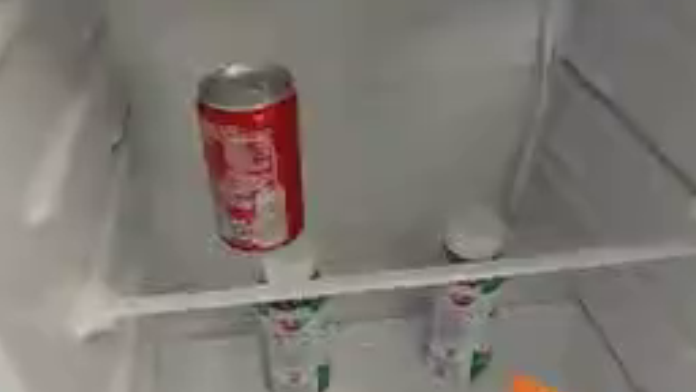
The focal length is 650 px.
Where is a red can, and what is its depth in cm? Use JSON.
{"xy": [246, 104], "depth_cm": 35.0}
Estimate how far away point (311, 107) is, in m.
0.60
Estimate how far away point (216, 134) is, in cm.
36.3
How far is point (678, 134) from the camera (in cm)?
43.0
